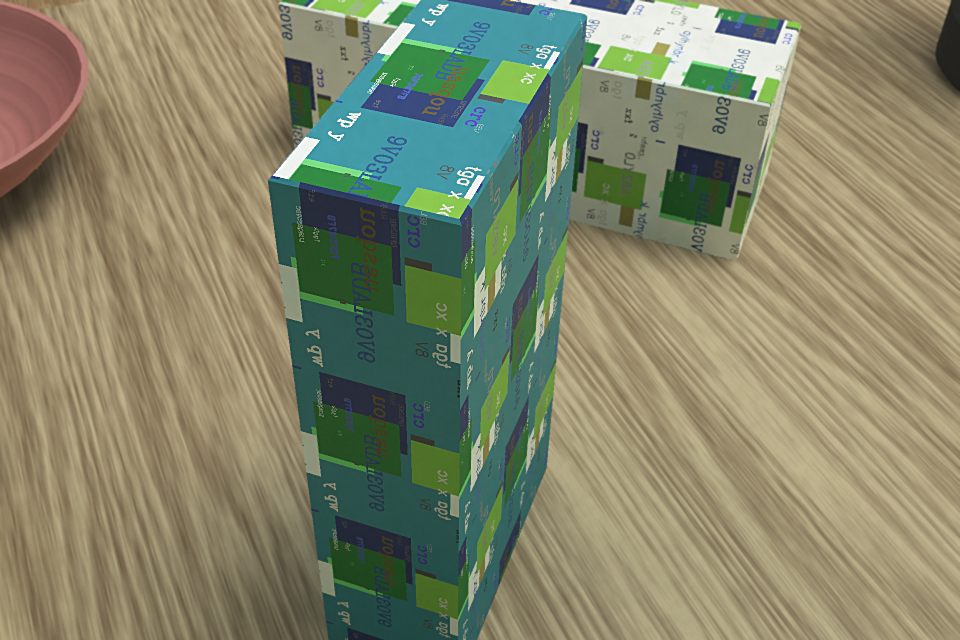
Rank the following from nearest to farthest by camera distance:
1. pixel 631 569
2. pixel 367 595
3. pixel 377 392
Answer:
pixel 377 392 < pixel 367 595 < pixel 631 569

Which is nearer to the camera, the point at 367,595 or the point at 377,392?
the point at 377,392

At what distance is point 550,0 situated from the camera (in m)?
0.468

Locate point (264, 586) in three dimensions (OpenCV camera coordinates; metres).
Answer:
(-0.065, 0.081, 0.343)

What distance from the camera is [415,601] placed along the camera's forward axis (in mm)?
296

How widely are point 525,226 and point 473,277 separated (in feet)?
0.125

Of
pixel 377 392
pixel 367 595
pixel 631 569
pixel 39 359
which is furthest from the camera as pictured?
pixel 39 359

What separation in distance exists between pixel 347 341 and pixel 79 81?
298 mm

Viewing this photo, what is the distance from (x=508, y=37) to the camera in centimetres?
25.7

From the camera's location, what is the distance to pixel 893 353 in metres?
0.423

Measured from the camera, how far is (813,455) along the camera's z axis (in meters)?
0.386

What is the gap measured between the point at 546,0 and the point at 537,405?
208 mm

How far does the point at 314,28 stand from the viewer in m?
0.464

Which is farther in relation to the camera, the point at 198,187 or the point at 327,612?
the point at 198,187

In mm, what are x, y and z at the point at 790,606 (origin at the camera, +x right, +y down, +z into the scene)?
(94, 86, 341)

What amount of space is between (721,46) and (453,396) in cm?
25.8

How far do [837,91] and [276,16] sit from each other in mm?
294

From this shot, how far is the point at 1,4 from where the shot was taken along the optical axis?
1.719 feet

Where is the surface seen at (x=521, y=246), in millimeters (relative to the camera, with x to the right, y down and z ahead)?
(9, -17, 259)

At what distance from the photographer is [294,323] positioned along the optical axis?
24.1 centimetres

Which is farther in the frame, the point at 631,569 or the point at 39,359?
the point at 39,359

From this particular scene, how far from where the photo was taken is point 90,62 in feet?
1.863

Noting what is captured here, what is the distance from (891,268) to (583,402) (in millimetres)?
151
